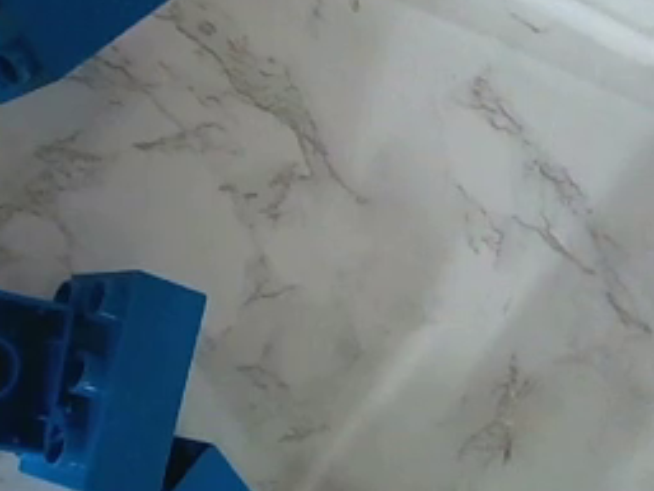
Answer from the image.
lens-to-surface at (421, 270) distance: 31.7cm
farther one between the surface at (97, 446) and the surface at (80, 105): the surface at (80, 105)
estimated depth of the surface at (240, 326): 27.0cm
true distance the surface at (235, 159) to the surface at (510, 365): 12.6cm
